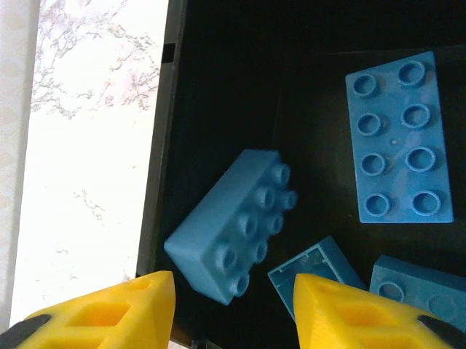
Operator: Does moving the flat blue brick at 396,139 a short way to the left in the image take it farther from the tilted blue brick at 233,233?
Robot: No
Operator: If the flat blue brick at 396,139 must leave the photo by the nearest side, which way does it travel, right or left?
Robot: Right
